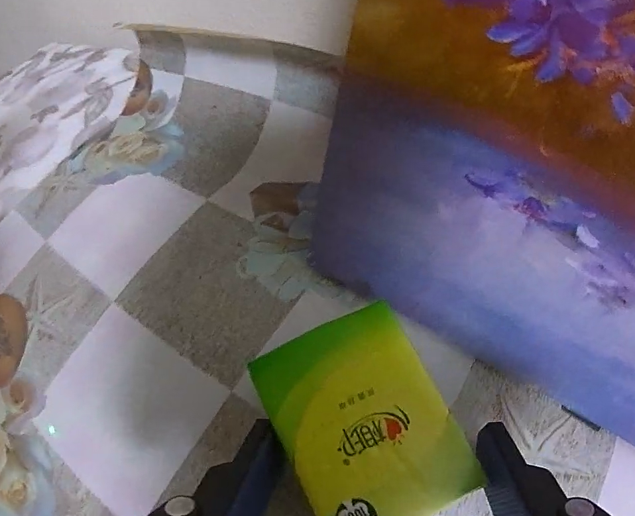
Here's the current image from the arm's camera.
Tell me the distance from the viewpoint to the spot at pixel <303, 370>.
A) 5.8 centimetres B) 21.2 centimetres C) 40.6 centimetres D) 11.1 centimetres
D)
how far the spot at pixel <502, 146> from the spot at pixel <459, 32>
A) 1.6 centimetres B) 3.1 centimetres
B)
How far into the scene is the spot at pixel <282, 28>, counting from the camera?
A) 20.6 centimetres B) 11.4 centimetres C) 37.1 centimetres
A)
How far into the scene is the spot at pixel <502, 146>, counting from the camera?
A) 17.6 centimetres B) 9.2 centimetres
B)
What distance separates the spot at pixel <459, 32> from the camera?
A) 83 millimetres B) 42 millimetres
A)
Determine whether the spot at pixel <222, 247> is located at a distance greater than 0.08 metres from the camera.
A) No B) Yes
B)
